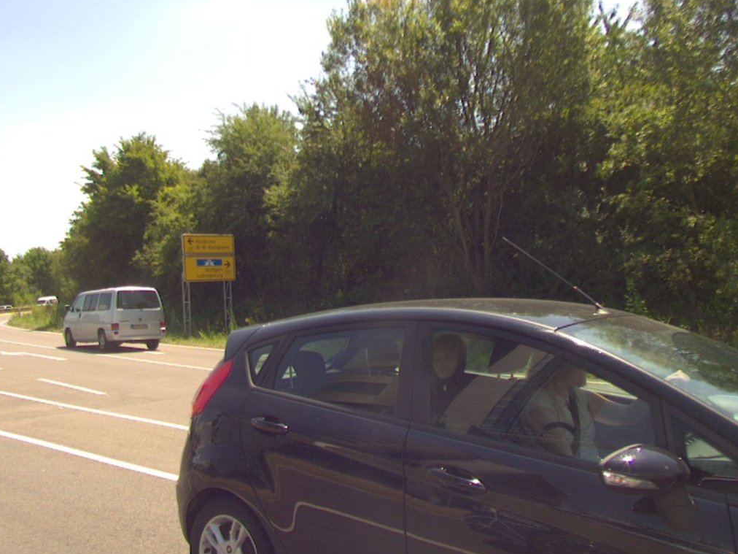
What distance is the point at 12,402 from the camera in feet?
34.5

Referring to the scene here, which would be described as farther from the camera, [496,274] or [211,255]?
[211,255]

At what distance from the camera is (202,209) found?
3160cm

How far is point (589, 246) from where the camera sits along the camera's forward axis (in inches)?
822

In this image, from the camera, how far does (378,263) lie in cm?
2990

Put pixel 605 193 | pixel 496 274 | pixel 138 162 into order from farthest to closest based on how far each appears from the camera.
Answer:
1. pixel 138 162
2. pixel 496 274
3. pixel 605 193

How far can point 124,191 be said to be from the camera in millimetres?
40100

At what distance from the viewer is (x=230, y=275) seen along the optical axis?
29.0 meters

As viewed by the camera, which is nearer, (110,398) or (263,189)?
(110,398)

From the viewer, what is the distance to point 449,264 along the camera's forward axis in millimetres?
26851

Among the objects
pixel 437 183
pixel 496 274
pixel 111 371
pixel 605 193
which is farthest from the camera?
pixel 437 183

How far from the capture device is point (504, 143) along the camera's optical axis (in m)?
22.7

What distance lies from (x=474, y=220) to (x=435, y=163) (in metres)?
2.38

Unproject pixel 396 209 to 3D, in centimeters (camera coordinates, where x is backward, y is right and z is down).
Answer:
(-2527, 90, -226)

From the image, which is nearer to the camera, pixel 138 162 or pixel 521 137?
pixel 521 137

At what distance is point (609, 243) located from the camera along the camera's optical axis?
20.7m

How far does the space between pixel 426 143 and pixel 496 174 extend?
236cm

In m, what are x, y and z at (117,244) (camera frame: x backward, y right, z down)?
(-45.09, -15.94, -2.06)

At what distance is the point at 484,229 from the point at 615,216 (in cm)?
455

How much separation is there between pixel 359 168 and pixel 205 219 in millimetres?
11713

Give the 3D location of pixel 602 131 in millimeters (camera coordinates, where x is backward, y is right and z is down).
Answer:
(-22028, 6787, -4154)

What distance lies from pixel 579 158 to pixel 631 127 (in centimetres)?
200

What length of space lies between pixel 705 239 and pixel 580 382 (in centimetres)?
1726
